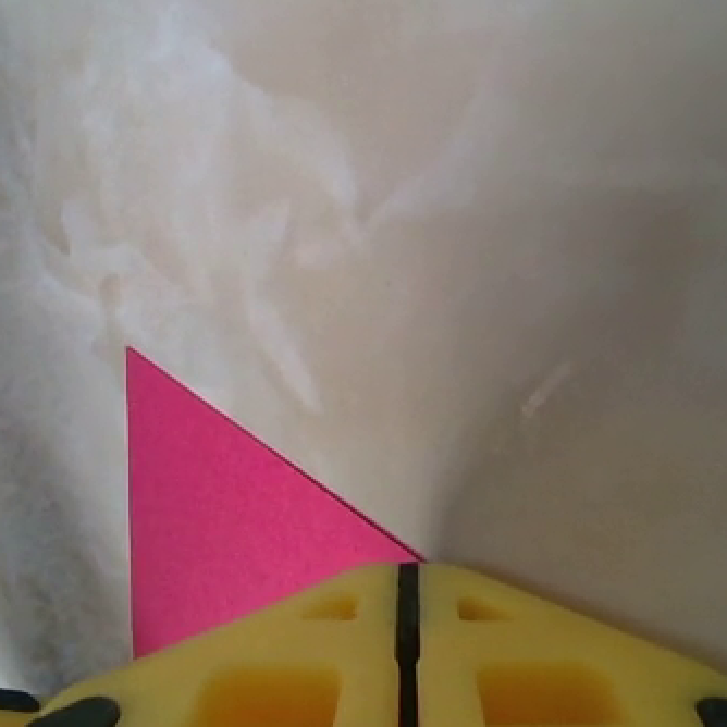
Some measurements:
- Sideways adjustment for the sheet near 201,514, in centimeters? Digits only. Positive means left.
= 3.2
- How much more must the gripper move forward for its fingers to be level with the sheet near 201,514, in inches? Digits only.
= 1.4
